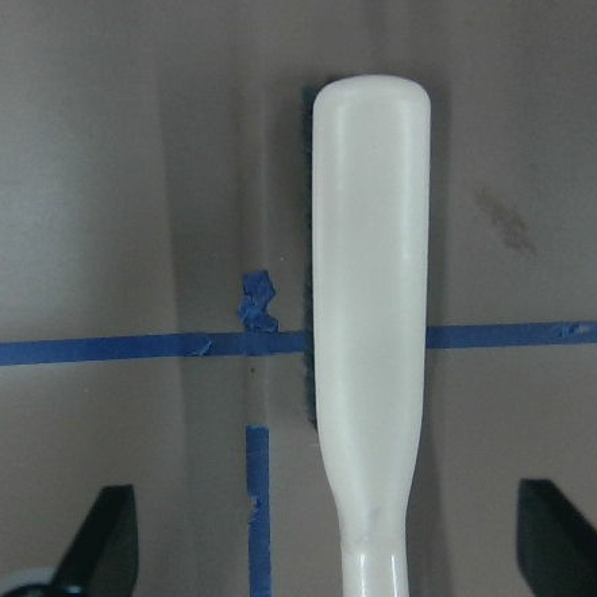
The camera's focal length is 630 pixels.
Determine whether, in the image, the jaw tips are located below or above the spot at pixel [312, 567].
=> above
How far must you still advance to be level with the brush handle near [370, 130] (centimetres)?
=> 4.7 cm
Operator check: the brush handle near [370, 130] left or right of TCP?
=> right
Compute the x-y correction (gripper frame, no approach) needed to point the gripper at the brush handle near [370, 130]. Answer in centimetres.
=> 1.8 cm right / 9.8 cm up
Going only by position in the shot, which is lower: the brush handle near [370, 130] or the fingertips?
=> the fingertips
